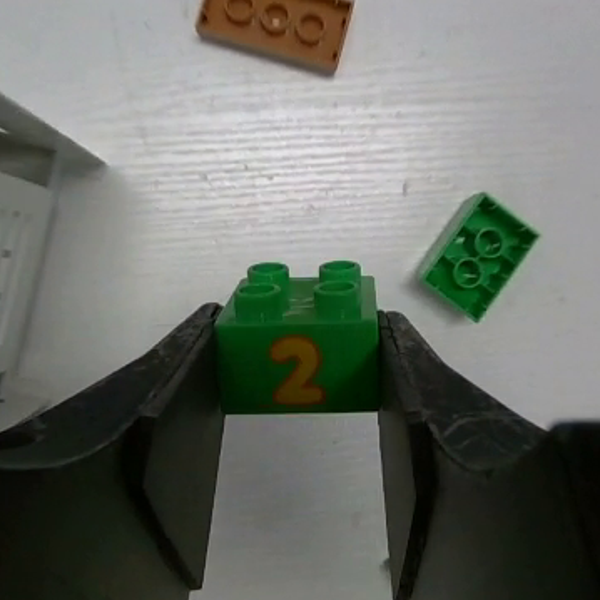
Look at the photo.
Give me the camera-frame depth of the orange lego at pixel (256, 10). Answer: 29.0 centimeters
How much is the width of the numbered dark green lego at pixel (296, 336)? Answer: 3.1 centimeters
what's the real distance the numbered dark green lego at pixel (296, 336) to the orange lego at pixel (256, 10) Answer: 20.6 centimeters
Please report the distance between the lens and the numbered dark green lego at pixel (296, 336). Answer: 12.6 centimeters
